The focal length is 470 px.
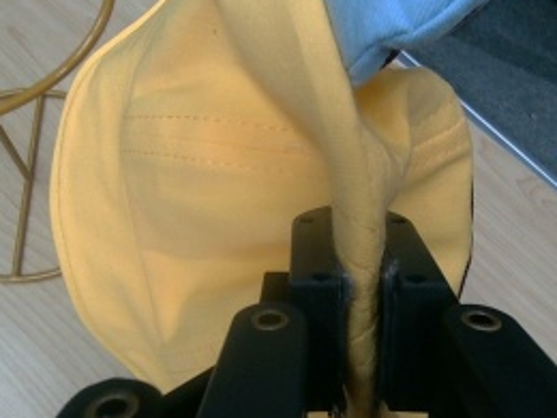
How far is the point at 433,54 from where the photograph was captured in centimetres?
133.8

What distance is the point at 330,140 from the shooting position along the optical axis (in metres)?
0.087

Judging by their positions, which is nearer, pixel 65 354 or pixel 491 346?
pixel 491 346

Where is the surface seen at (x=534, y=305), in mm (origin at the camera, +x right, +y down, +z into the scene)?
(218, 82, 382)

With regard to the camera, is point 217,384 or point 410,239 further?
point 410,239

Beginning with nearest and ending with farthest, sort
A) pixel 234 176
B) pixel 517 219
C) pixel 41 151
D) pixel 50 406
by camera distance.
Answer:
1. pixel 234 176
2. pixel 50 406
3. pixel 41 151
4. pixel 517 219

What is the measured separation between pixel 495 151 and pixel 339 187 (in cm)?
41.3

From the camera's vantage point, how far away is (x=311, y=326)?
0.079 metres

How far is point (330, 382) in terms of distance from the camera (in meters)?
0.079

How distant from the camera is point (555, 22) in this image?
1500mm

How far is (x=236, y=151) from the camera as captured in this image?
0.458 ft

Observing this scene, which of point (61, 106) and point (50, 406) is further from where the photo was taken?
point (61, 106)

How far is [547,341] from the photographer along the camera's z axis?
37.1 cm

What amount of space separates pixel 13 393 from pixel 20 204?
0.431 ft

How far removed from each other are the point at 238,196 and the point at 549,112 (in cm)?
145.9

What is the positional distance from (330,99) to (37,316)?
303 millimetres

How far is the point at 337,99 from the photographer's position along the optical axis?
0.282 feet

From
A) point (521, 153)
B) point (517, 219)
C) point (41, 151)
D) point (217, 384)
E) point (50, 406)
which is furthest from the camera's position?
point (521, 153)

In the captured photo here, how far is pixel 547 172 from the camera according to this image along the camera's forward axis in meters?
1.239

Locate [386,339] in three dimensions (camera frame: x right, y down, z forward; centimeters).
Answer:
(1.9, 2.3, 7.9)

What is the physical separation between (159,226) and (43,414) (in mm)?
214

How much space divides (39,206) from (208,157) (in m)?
0.258

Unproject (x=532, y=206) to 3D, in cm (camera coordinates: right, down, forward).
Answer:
(23.8, -0.2, 42.4)
